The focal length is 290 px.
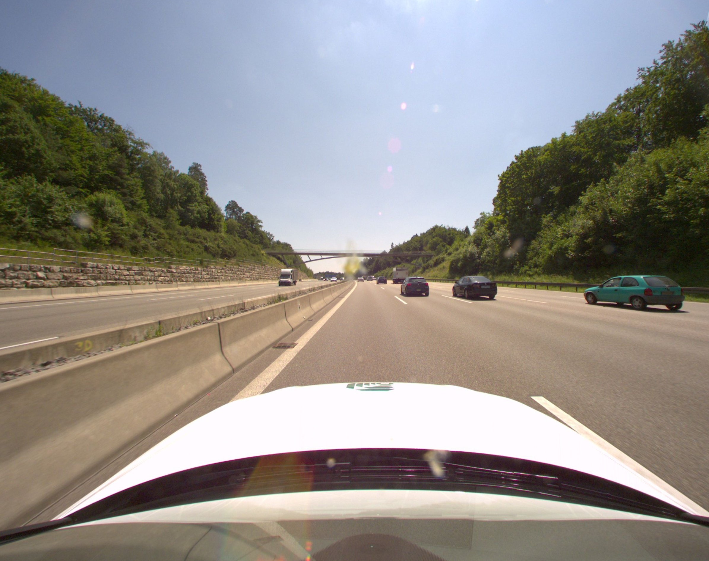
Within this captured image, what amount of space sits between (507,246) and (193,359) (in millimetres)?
52879

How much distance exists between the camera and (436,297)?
62.9 ft

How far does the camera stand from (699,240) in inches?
741

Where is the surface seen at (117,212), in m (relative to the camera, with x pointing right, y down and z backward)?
(-31.64, -9.05, -39.76)

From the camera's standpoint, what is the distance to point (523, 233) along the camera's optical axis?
46660 millimetres

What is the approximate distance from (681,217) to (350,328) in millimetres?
27067

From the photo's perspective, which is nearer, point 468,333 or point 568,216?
point 468,333

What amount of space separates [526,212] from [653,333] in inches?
2033

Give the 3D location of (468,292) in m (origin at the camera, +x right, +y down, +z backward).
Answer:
(7.07, 0.71, -17.39)

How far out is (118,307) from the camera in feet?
53.1

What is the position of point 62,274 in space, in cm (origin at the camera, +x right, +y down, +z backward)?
(-2578, -53, -2664)

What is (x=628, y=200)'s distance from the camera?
23.6 meters

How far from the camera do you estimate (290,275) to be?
174 feet

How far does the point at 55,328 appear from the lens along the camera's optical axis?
9.70 metres

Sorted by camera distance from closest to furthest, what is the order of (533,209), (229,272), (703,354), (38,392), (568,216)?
(38,392) → (703,354) → (568,216) → (533,209) → (229,272)

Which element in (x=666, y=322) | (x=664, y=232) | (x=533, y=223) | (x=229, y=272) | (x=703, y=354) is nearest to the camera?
(x=703, y=354)

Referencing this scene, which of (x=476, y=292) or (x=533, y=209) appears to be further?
(x=533, y=209)

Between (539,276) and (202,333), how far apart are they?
4180 cm

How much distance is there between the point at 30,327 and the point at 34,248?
91.4ft

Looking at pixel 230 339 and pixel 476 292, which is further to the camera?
pixel 476 292

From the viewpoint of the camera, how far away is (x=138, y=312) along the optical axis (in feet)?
44.7

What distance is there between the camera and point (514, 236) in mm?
48094

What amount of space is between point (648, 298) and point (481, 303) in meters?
6.35
